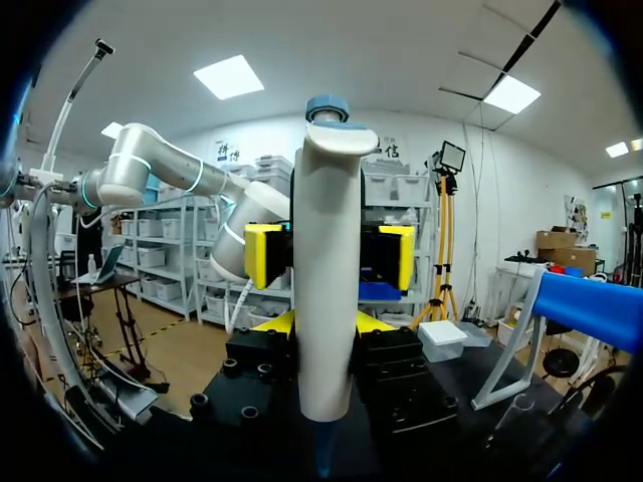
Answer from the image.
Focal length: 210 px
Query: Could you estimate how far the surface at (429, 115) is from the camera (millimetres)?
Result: approx. 2188mm
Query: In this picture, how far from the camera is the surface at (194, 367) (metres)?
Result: approx. 1.188m
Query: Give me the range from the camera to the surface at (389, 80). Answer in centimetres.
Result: approx. 166.7cm
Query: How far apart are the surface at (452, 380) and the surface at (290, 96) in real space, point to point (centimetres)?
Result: approx. 266.1cm
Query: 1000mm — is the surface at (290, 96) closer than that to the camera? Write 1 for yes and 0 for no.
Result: 0
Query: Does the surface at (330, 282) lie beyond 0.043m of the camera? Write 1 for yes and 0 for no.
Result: 1
